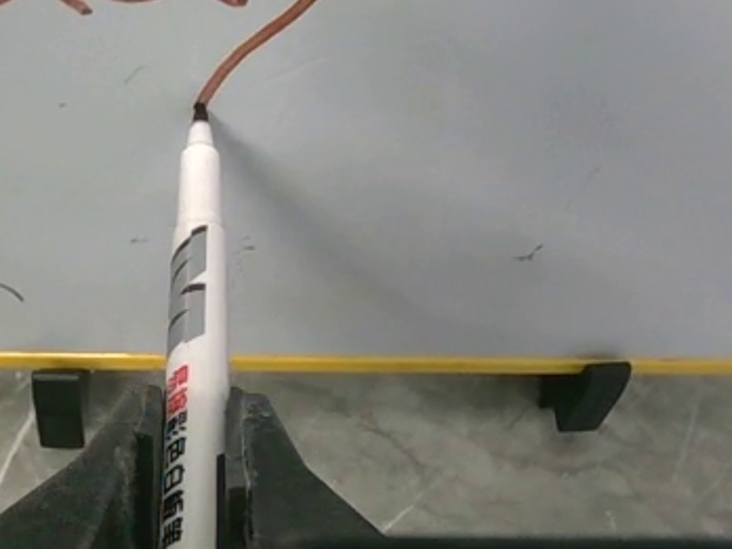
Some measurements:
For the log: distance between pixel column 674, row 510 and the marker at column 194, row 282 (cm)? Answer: roughly 22.7 cm
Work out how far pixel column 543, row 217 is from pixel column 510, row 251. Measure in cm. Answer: roughly 1.3 cm
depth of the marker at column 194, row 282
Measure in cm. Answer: roughly 15.0 cm
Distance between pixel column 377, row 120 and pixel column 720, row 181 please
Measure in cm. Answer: roughly 8.6 cm
